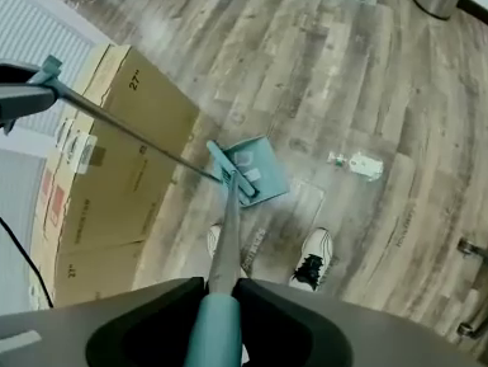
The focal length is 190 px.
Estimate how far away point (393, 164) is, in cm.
55.8
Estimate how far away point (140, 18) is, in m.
1.189
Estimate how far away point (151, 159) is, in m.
0.716
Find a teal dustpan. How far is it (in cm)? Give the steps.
Pixel: (263, 180)
Edges: (239, 143), (260, 201)
Apparent size = √((260 - 239)² + (201 - 143)²) = 62 px
Real size ≈ 24.6 cm
Depth = focal length × real size / apparent size = 190 × 24.6 / 62 = 75.4 cm
